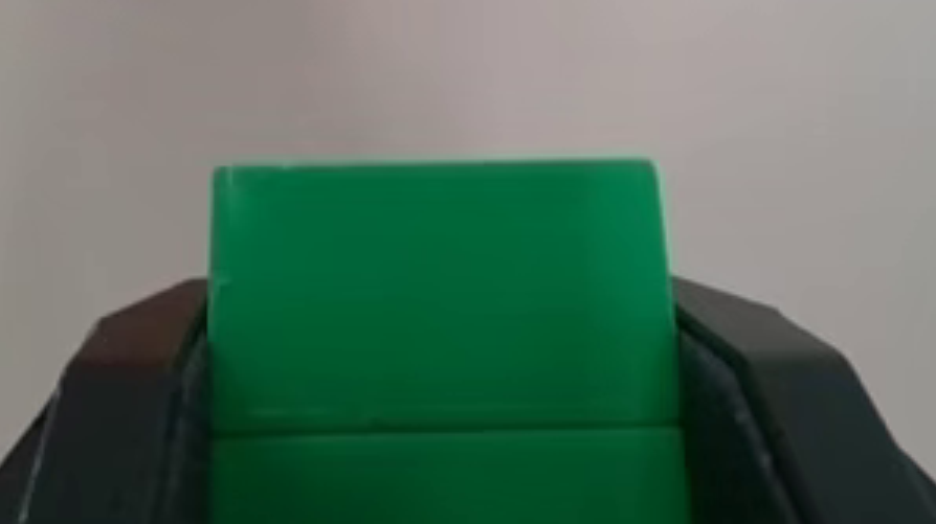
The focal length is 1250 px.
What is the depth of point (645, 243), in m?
0.087
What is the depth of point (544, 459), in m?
0.081
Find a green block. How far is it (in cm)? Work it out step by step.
Position in the image: (387, 296)
Opposite edges: (211, 301), (669, 293)
Span in pixels = √((669 − 211)² + (301 − 293)²) = 458 px
Real span ≈ 3.1 cm
Depth = focal length × real span ÷ span in pixels = 1250 × 3.1 ÷ 458 = 8.5 cm
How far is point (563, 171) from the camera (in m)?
0.088
